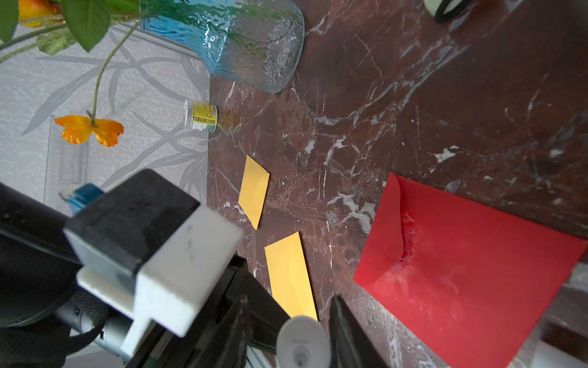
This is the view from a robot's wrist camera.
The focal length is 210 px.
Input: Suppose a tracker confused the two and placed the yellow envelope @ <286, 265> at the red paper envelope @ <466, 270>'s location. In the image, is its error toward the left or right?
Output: right
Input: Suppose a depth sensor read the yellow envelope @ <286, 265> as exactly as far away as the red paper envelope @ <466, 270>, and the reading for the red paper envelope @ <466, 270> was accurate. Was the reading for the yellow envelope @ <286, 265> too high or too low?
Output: too low
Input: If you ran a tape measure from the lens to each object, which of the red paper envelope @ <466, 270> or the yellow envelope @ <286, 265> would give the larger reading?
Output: the yellow envelope
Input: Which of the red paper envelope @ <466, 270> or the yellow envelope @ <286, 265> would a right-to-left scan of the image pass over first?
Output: the red paper envelope
